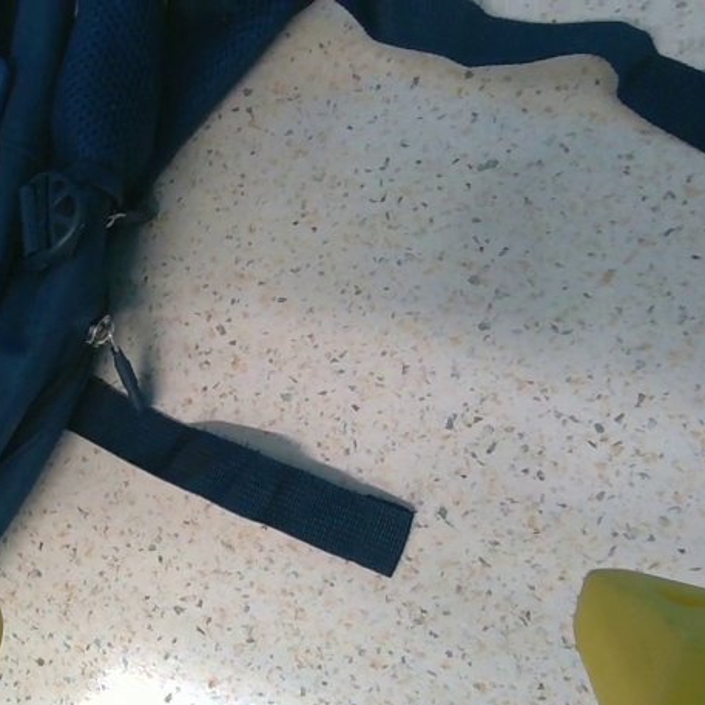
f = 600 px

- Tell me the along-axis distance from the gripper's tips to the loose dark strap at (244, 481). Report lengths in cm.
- Roughly 12.2 cm.
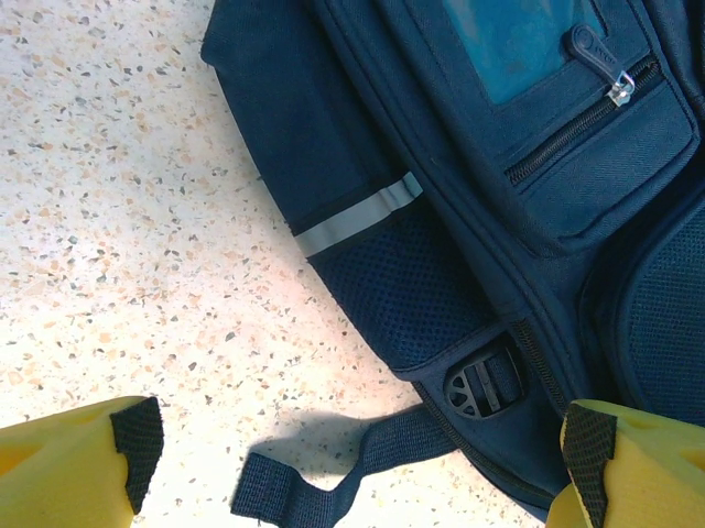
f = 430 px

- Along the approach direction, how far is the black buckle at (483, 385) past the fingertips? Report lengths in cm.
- 7.3 cm.
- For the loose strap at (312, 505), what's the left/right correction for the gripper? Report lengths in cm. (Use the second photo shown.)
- I'd say 1.9 cm to the left.
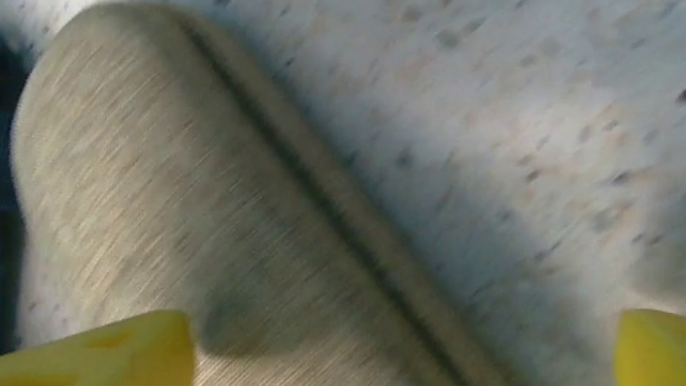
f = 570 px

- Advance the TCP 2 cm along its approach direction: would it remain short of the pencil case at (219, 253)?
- No.
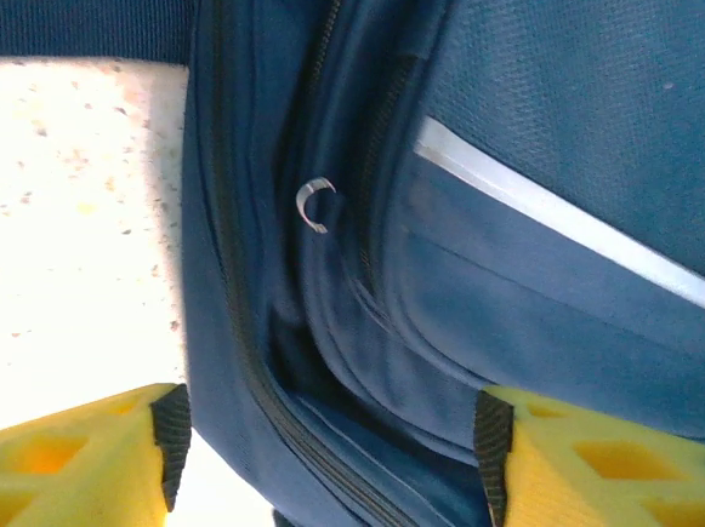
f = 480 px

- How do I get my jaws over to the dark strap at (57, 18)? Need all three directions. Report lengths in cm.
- Estimate: 7.3 cm to the left, 6.9 cm up and 6.9 cm forward.
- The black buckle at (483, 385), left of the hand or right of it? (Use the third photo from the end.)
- From what I can see, right.
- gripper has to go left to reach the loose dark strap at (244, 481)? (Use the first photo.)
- Yes.
